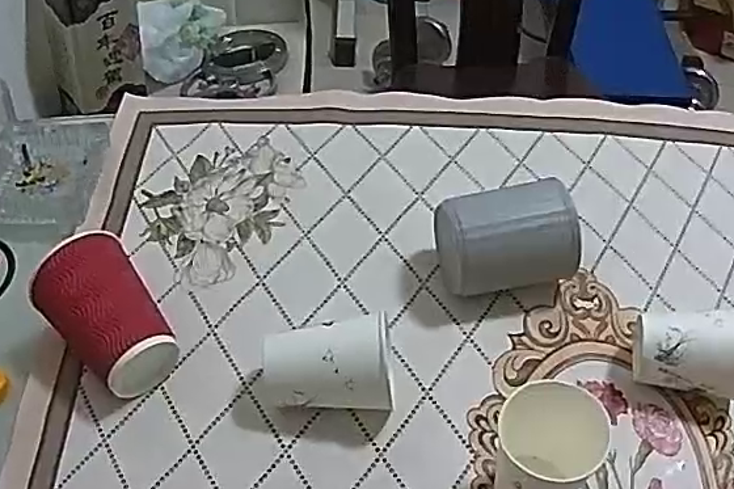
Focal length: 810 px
Is the ribbed red cup at 92,298 too wide to fit between the fingers when they open to 30 mm? Return a boolean. True
Which horizontal direction in the frame leads the white cup at 551,422 to the ribbed red cup at 92,298? Left.
The white cup at 551,422 won't move. To reach it, does the ribbed red cup at 92,298 go up or down in the image? Down.
